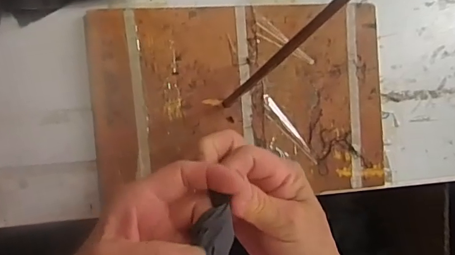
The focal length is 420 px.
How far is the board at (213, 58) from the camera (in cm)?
39.6
